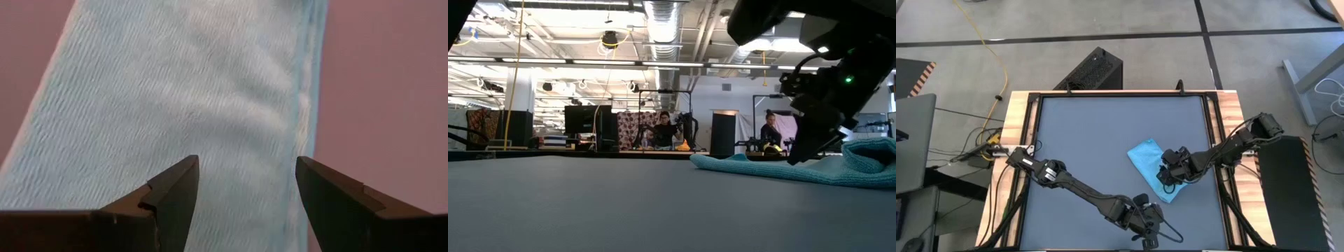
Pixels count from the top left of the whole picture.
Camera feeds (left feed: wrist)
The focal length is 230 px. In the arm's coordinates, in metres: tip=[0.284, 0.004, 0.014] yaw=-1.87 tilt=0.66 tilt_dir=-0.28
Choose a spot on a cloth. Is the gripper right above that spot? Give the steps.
Cloth: pixel (189, 91)
Spot straight below the gripper: (242, 172)
Error right in the image: about -0.034 m
Error up in the image: about 0.052 m
Image right, in the arm's axes = (cos(yaw), sin(yaw)) = (cos(-1.87), sin(-1.87)) = (-0.295, -0.956)
Image up, in the arm's axes = (-sin(yaw), cos(yaw)) = (0.956, -0.295)
Move = error right * image right + error up * image up = -0.034 * (-0.295, -0.956) + 0.052 * (0.956, -0.295) = (0.060, 0.017) m
New position = tip + move = (0.284, 0.004) + (0.060, 0.017) = (0.344, 0.021) m
Length of the move = sqrt(0.060^2 + 0.017^2) = 0.062 m
Lined up (within 0.02 m)? 0.062 >= 0.02, so no
